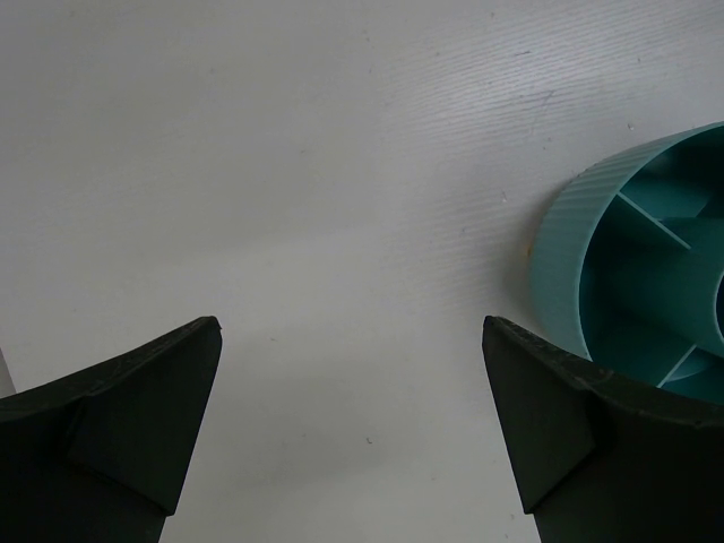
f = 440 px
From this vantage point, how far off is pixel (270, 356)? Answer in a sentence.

I'd estimate 0.306 metres.

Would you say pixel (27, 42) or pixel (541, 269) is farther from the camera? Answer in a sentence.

That would be pixel (27, 42).

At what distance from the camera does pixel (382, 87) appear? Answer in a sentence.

It's about 0.279 metres away.

